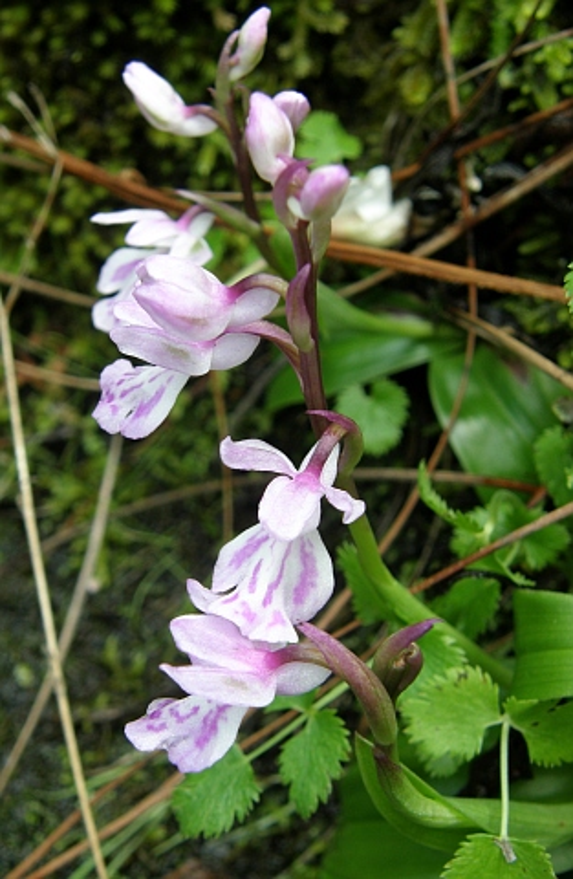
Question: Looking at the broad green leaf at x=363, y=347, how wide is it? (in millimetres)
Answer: My estimate is 17 millimetres.

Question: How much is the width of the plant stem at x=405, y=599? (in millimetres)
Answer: Maybe 4 millimetres.

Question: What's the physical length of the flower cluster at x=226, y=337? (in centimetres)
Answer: About 7.6 centimetres.

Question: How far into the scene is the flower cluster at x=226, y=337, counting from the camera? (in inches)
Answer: Around 5.8 inches.

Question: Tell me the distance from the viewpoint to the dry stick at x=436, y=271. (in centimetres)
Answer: Roughly 20.4 centimetres from the viewpoint.

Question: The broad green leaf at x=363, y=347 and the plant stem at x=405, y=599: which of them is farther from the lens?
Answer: I think the broad green leaf.

